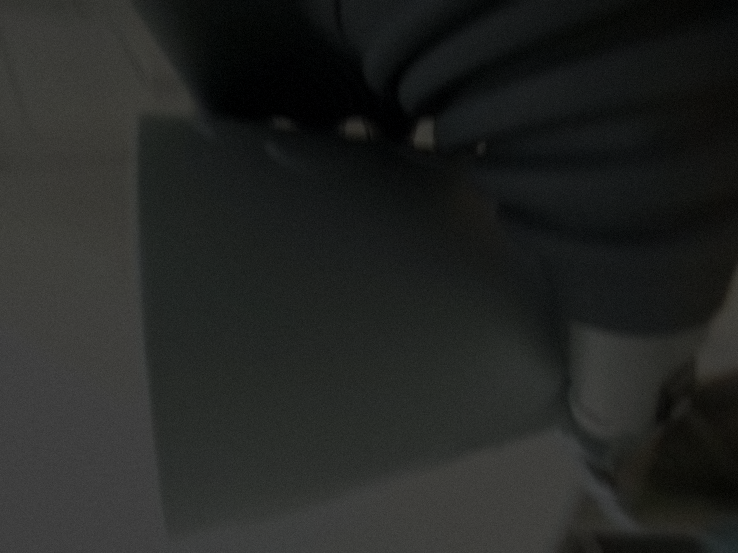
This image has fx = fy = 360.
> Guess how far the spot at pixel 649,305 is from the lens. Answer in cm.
6.5
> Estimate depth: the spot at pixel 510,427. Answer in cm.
8.5
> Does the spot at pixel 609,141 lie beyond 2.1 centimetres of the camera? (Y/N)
Y
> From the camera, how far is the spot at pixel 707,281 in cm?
6.0
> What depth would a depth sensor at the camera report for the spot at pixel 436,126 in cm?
7.1
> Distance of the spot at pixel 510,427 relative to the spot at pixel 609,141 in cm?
6.3
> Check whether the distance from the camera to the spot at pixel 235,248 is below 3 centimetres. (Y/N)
N
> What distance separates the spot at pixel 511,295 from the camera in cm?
8.2
